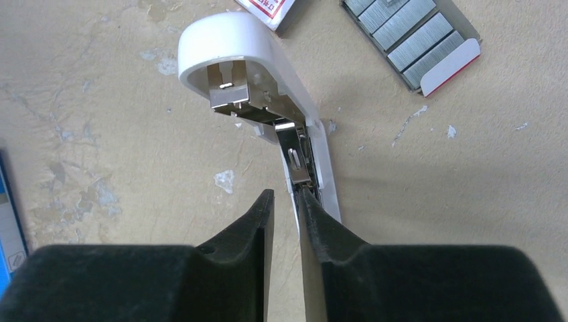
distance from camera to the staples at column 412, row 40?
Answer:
About 16.3 centimeters.
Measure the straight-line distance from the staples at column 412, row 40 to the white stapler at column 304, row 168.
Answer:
About 9.4 centimeters.
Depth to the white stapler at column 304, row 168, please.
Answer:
About 15.8 centimeters.
